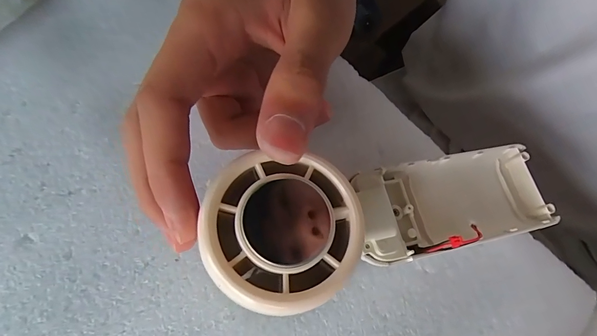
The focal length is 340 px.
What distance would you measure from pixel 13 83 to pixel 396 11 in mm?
569

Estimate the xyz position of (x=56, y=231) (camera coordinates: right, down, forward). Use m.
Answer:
(-0.111, 0.029, 0.158)

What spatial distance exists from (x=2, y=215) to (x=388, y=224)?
6.93 inches

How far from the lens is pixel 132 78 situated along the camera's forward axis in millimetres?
191

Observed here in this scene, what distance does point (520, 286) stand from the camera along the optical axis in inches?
6.42

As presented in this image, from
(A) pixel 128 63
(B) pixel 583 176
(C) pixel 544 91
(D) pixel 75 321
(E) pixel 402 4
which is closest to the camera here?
(D) pixel 75 321

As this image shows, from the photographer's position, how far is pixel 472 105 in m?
0.278

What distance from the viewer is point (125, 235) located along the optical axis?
158mm

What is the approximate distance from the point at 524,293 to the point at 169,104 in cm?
17.6

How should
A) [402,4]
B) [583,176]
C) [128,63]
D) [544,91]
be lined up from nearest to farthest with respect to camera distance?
[128,63]
[544,91]
[583,176]
[402,4]

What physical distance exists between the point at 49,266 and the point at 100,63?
11.1 cm

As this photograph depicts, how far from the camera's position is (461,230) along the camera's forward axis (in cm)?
16.3

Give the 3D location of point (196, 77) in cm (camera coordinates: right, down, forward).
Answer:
(-3.6, -3.1, 12.0)

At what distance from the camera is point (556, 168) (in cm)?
25.4

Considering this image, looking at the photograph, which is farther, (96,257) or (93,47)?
(93,47)

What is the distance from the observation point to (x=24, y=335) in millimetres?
142

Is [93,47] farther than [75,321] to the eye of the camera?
Yes

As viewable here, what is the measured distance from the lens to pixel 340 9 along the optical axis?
0.145 meters

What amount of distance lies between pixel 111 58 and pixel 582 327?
0.906ft

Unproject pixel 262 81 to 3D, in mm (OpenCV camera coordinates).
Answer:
(-19, -46, 183)

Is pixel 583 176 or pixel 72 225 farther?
pixel 583 176

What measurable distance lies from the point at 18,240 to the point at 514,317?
0.229 m

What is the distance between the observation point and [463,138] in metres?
0.315
